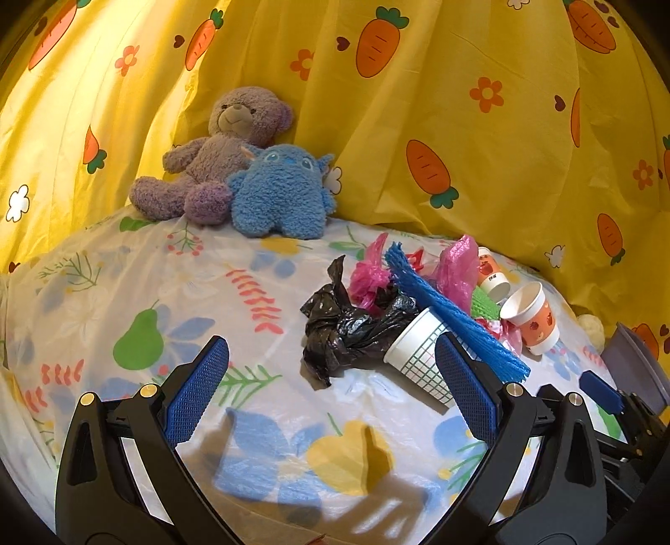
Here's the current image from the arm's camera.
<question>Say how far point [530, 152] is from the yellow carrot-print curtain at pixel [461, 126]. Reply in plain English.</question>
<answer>About 15.7 centimetres.</answer>
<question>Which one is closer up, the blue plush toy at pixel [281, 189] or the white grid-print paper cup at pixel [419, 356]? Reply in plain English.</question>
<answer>The white grid-print paper cup, it seems.</answer>
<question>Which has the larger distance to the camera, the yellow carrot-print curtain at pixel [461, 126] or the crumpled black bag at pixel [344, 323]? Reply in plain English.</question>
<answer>The yellow carrot-print curtain lies farther out.</answer>
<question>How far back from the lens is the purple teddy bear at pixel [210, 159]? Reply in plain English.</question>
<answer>46.9 centimetres from the camera.</answer>
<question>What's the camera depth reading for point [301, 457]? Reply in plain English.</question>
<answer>Its depth is about 14.1 centimetres.</answer>
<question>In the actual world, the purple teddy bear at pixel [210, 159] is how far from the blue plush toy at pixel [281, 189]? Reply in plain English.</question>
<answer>21.3 centimetres or so.</answer>
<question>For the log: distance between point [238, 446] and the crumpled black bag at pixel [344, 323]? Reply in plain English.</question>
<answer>It comes to 13.1 centimetres.</answer>
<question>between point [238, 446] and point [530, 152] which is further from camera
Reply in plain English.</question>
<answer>Point [530, 152].</answer>
